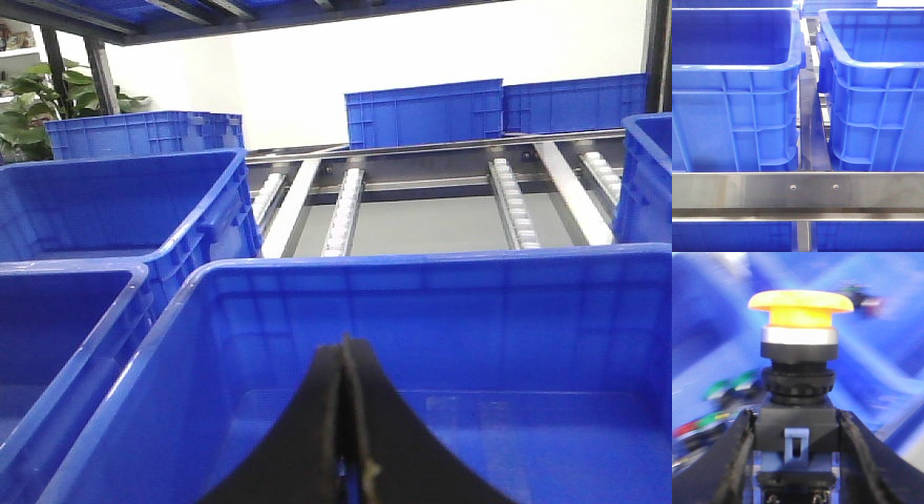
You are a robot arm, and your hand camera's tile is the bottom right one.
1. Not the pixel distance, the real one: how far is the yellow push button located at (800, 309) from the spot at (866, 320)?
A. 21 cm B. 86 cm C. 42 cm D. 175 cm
C
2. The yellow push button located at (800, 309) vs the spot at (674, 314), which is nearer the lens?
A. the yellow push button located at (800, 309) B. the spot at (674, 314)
A
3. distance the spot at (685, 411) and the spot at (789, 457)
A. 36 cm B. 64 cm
A
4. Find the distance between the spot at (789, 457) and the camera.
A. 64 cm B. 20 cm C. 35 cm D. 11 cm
D
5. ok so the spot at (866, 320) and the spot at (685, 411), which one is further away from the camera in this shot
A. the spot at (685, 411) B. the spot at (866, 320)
B
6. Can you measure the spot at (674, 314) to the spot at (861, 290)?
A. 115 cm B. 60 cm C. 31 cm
C
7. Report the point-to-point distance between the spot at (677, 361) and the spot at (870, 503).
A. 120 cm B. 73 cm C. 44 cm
C
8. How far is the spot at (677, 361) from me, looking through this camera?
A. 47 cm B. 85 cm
A
